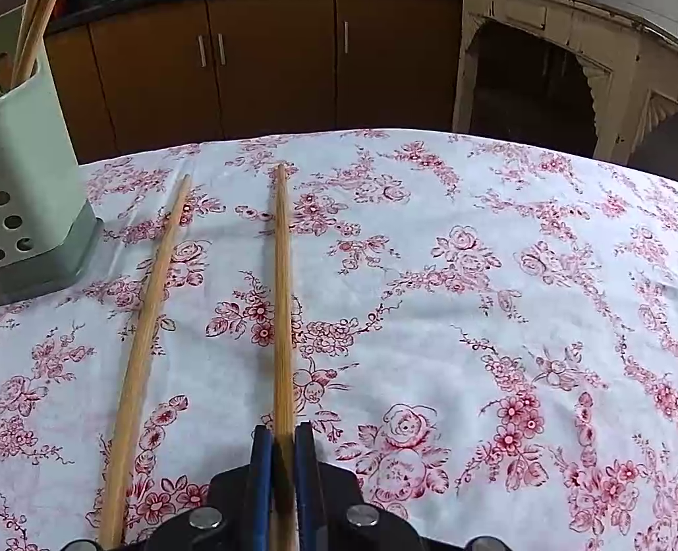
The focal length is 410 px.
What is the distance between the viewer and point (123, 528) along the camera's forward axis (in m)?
0.094

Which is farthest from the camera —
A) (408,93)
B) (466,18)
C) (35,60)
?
(408,93)

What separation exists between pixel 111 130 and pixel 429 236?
134.3 cm

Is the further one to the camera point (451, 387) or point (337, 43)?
point (337, 43)

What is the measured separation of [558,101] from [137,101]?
1.371 meters

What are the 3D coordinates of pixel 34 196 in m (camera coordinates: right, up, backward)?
(-0.133, 0.041, -0.143)

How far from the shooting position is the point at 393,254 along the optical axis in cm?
19.9

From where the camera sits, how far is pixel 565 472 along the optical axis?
11.7cm

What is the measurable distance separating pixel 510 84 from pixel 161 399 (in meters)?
1.479

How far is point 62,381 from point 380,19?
1.305 m

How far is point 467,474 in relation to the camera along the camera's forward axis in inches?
4.61

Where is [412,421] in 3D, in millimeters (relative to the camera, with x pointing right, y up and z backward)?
(26, -49, -131)

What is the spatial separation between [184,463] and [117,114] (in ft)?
4.488

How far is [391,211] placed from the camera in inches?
8.91

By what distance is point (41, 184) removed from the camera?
145 millimetres

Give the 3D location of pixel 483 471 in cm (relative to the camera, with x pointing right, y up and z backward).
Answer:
(5.0, -6.2, -11.8)

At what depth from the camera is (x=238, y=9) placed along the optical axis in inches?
39.50

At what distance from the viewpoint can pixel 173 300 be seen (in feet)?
0.551

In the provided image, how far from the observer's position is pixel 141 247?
19.6cm

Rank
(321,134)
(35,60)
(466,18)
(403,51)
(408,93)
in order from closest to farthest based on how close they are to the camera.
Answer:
(35,60) < (321,134) < (466,18) < (403,51) < (408,93)

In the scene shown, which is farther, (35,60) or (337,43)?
(337,43)

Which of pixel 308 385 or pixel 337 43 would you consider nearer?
pixel 308 385

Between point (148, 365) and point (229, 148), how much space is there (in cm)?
18.8
